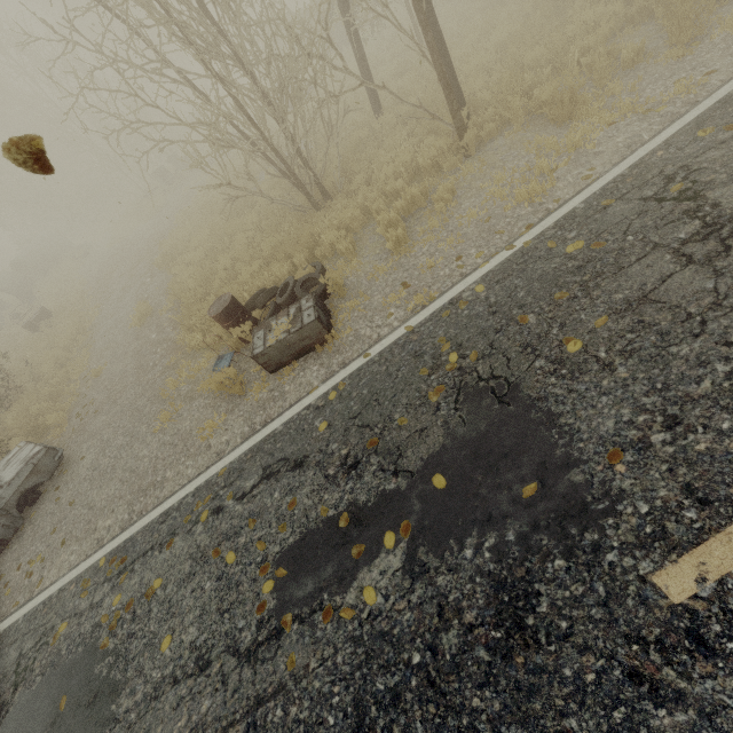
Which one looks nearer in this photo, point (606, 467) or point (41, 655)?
point (606, 467)

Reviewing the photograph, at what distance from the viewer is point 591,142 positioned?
565 centimetres

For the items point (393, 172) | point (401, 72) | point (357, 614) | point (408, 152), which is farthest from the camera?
point (401, 72)

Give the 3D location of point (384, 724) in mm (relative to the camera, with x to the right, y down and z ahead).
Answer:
(127, 2567, 2629)

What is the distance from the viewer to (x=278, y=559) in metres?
3.85

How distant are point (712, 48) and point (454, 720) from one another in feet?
29.7

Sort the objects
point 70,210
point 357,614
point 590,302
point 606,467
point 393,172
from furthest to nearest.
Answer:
point 70,210 → point 393,172 → point 590,302 → point 357,614 → point 606,467

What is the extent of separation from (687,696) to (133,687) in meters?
4.81

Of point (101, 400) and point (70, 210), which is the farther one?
point (70, 210)

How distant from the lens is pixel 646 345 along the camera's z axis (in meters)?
3.26

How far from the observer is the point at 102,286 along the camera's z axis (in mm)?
17406

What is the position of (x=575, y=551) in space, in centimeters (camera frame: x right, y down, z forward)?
(152, 134, 266)

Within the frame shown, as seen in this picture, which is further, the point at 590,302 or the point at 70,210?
the point at 70,210

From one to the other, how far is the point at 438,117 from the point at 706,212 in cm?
496

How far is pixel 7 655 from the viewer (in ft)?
16.9

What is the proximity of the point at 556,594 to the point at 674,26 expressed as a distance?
8.26 m

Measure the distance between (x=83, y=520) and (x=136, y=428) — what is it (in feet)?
5.88

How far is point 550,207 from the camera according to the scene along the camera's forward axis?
5.20m

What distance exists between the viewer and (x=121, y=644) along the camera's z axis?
167 inches

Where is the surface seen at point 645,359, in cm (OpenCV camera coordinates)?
(243, -6, 320)

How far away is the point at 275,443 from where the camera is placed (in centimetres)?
498

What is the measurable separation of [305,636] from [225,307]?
17.3ft

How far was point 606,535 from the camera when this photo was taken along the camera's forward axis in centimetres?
263
